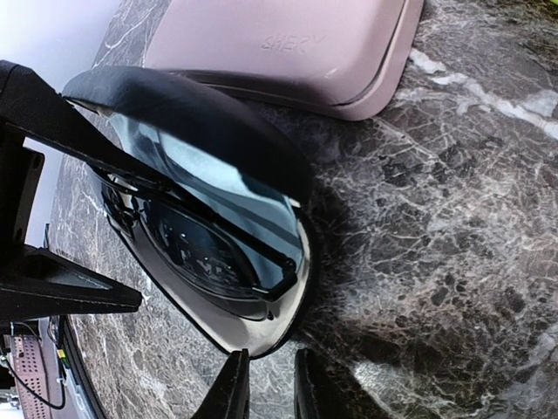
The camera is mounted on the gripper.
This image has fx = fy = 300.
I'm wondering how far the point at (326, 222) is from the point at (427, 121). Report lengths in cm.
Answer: roughly 4.9 cm
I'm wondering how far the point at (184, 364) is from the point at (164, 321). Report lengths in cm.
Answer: roughly 3.0 cm
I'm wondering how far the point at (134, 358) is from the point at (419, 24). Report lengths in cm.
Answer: roughly 25.7 cm
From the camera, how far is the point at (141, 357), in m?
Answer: It's 0.180 m away.
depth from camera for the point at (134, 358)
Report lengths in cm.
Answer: Estimated at 18.7 cm.
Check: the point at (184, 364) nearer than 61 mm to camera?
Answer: No
